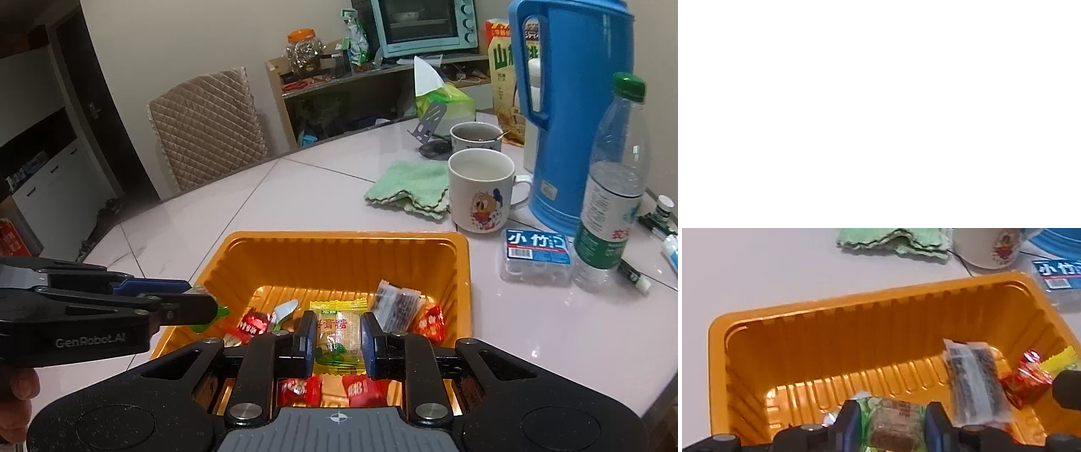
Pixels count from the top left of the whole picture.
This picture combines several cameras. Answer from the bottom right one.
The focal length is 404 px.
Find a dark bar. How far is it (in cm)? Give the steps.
Position in the image: (972, 381)
Edges: (950, 388), (999, 380)
Span in pixels = √((999 − 950)² + (388 − 380)²) = 50 px
True span ≈ 4.1 cm
Distance = focal length × true span / span in pixels = 404 × 4.1 / 50 = 33.1 cm
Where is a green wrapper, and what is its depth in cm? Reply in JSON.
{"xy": [895, 429], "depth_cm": 13.8}
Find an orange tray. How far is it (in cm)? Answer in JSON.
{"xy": [884, 315], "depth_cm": 31.3}
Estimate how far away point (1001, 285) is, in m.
0.340
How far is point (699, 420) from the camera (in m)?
0.288
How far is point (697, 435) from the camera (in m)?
0.279
